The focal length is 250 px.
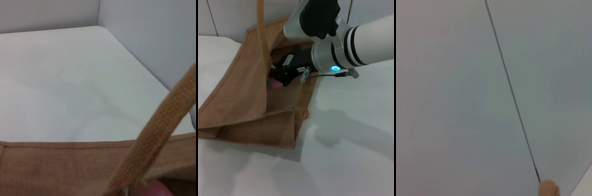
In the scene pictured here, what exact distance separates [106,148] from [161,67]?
10.01 inches

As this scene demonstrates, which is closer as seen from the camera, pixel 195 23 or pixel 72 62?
pixel 195 23

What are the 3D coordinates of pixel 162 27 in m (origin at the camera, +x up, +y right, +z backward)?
(0.146, 0.132, -0.518)

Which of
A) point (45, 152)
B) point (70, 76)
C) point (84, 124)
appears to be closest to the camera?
point (45, 152)

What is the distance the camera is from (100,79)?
1.745 feet

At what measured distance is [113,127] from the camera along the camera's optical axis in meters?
0.423

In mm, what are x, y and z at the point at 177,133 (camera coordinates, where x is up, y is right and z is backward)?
(-60, 137, -431)

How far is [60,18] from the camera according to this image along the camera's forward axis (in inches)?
28.00

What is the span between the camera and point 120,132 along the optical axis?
41.5 cm

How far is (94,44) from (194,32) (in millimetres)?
278

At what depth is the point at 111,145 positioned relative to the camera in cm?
38.1

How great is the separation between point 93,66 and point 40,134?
0.237 m

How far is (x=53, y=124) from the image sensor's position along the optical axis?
41.3 cm

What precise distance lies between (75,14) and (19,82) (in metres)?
0.330

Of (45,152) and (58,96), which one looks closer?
(45,152)

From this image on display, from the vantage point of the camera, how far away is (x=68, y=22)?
28.81 inches

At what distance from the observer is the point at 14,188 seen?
0.306 m

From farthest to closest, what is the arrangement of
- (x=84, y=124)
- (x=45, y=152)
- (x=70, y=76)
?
(x=70, y=76) > (x=84, y=124) > (x=45, y=152)

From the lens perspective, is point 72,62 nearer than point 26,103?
No

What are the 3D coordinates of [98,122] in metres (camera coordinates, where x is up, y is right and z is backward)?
(-0.042, 0.001, -0.429)

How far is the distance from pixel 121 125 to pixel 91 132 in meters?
0.056

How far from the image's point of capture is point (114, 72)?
56.0 centimetres

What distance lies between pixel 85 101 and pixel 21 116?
0.122 meters
